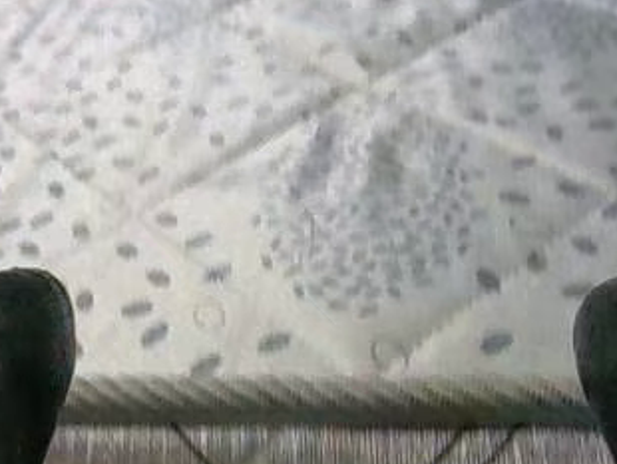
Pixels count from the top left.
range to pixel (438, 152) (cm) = 25.9
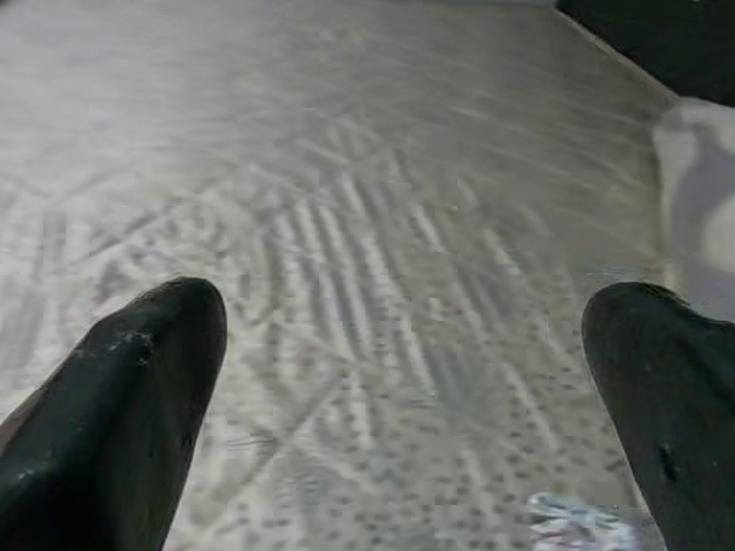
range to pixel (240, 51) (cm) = 99.4
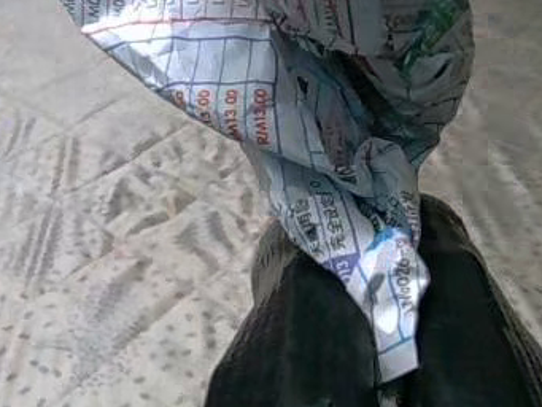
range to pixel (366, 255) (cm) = 6.7
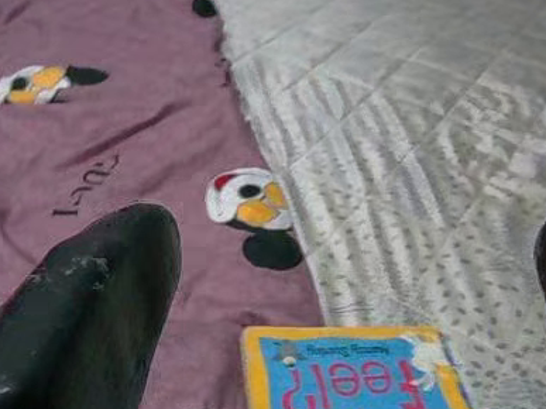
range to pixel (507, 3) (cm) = 91.5
